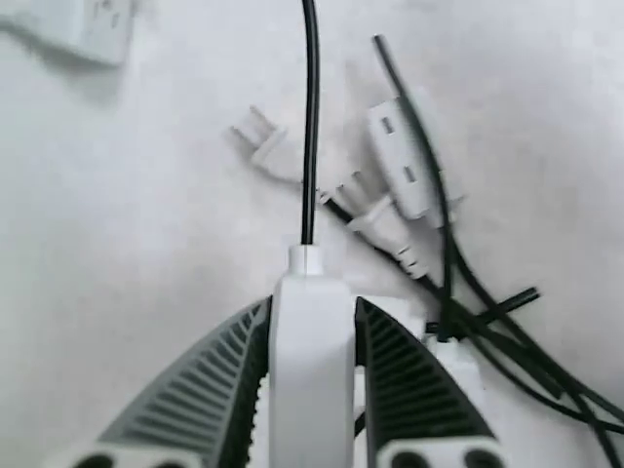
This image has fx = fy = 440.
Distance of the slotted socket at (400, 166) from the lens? 17.3 centimeters
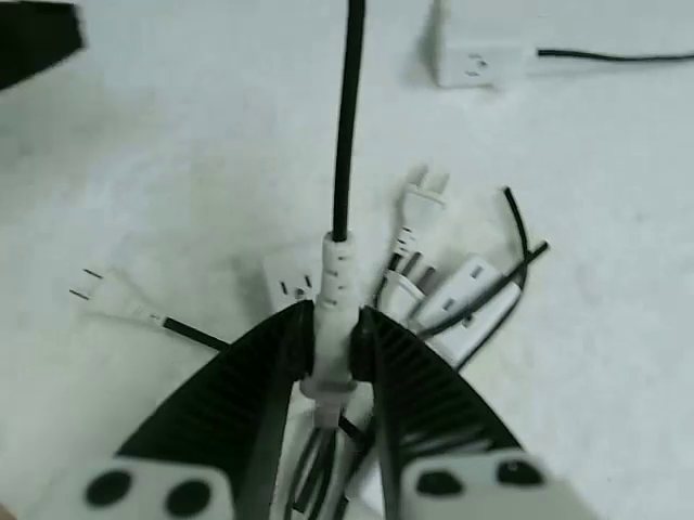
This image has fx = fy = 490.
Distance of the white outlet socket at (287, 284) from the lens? 24.7 centimeters
